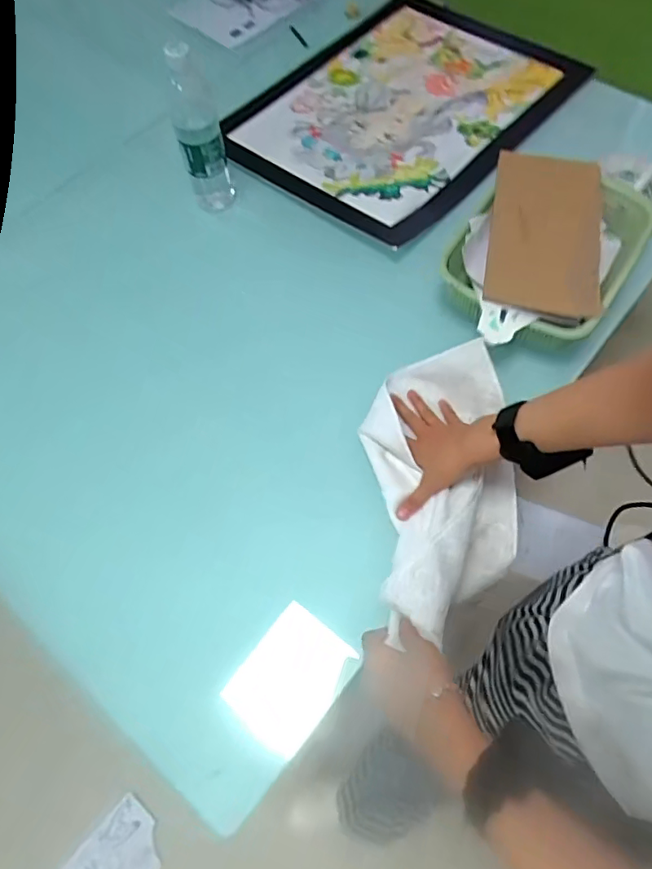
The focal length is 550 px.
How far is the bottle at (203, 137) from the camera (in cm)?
84.1
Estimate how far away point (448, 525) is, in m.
0.564
